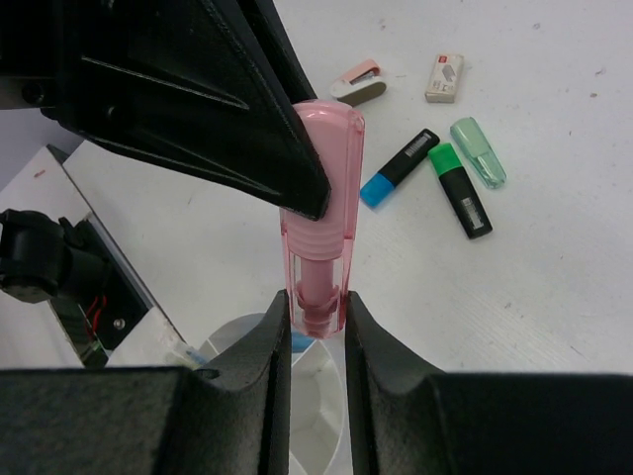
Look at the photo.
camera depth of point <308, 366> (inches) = 12.7
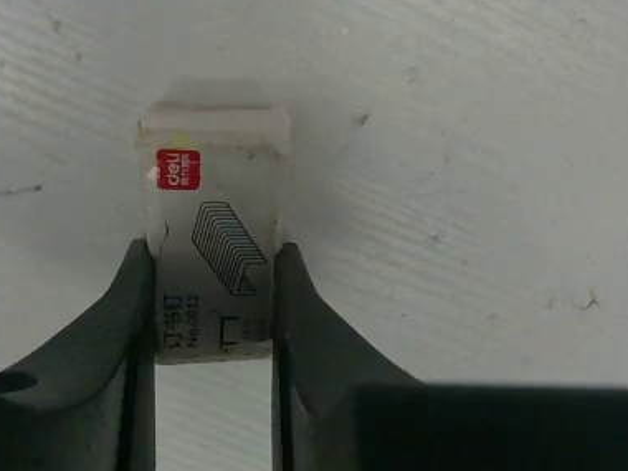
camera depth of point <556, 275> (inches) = 6.2
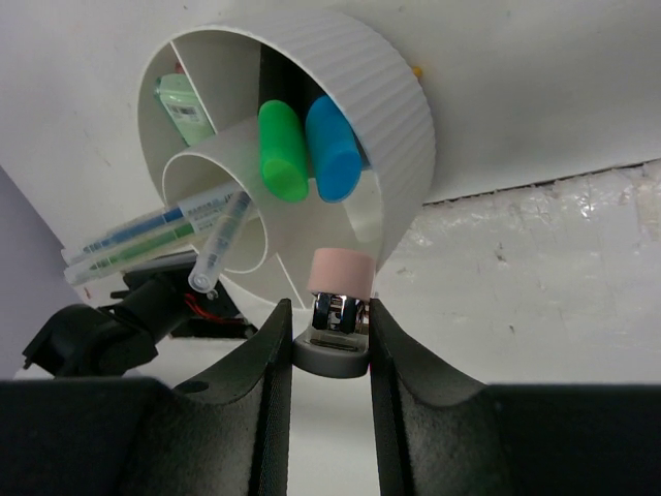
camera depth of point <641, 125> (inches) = 7.3
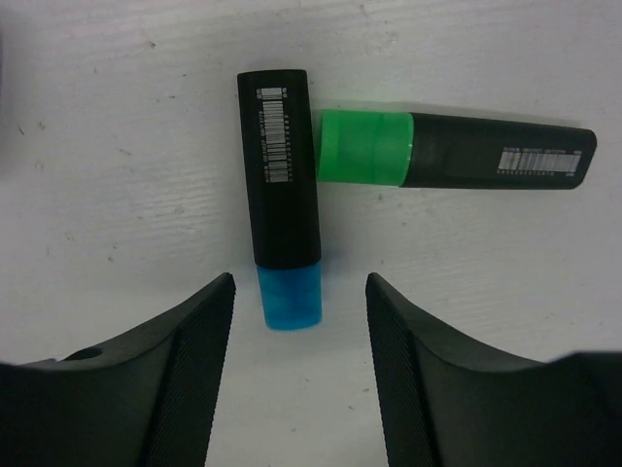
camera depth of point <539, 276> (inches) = 7.0
